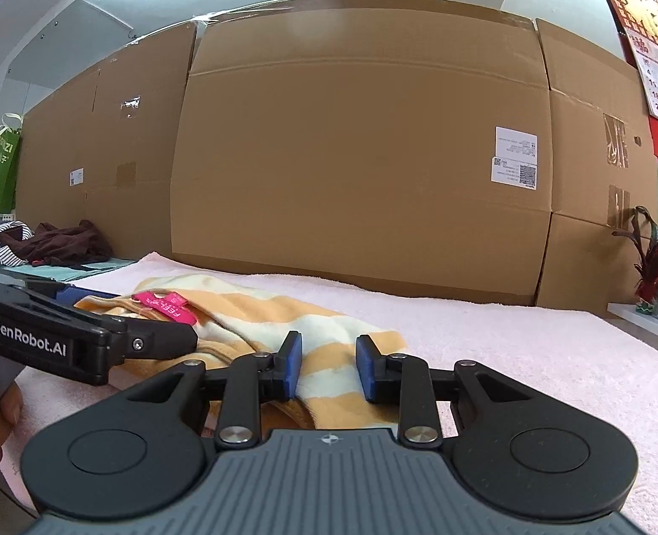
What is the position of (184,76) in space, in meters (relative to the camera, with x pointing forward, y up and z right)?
(0.508, 0.389, -0.296)

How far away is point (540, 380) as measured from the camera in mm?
205

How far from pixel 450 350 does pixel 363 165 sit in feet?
0.95

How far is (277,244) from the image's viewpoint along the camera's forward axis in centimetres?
50.3

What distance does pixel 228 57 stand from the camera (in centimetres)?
46.1

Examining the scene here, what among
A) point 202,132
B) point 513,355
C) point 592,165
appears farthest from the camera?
point 202,132

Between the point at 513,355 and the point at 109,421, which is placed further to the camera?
the point at 513,355

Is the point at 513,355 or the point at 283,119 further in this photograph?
the point at 283,119

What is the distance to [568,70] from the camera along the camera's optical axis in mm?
334

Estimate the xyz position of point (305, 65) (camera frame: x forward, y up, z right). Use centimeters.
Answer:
(43.3, 32.4, -3.9)

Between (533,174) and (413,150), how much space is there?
0.618ft

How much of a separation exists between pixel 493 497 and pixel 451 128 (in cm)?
46.2

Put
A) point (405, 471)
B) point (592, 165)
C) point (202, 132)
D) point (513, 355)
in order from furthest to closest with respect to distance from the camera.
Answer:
point (202, 132), point (592, 165), point (513, 355), point (405, 471)

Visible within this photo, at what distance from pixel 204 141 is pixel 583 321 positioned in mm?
685

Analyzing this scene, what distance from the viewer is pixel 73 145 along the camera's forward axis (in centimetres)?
60.7

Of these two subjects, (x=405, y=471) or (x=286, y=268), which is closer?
(x=405, y=471)

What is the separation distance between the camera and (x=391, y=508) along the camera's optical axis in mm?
39

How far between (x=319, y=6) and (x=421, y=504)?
62.3cm

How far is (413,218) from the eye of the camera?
0.44 metres

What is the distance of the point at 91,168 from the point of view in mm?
602

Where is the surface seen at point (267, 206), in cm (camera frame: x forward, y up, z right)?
(49.3, 9.7, -9.8)

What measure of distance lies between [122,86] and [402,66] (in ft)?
2.09

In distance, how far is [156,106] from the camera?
53.4 centimetres
